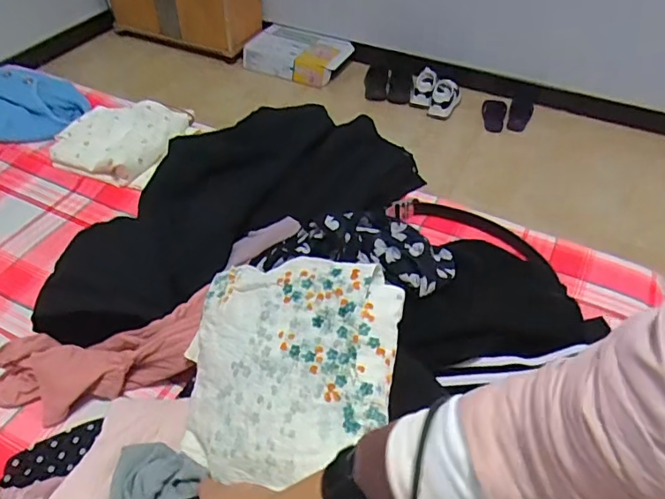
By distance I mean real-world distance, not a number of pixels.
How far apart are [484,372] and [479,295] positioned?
0.342 feet

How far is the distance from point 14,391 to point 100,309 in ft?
0.561

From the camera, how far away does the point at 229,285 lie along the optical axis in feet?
2.103

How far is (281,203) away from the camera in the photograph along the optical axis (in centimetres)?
109.3

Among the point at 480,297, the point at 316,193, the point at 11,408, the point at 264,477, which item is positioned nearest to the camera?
the point at 264,477

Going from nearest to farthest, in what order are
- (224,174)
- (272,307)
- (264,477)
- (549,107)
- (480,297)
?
(264,477) → (272,307) → (480,297) → (224,174) → (549,107)

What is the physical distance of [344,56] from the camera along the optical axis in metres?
1.925

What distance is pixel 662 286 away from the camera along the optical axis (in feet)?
3.389

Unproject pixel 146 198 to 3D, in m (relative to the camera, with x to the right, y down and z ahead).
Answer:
(-0.326, -0.089, 0.919)

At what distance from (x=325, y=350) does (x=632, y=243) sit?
1.774 meters

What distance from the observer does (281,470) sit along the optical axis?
0.507 meters

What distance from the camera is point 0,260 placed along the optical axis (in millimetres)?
952

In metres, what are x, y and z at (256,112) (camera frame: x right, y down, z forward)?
(-0.159, -0.286, 1.092)

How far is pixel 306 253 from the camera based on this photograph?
2.063 feet

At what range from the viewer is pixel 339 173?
1153 millimetres

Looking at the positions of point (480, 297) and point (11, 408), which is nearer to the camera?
point (480, 297)

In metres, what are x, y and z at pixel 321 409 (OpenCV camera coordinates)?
(-0.011, 0.158, 0.516)

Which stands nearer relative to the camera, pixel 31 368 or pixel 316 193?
pixel 31 368

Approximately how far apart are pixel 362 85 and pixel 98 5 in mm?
1069

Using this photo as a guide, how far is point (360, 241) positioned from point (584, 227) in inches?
61.16

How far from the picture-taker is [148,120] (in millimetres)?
1127

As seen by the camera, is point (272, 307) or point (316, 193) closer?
point (272, 307)

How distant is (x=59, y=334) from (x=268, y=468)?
0.461 meters
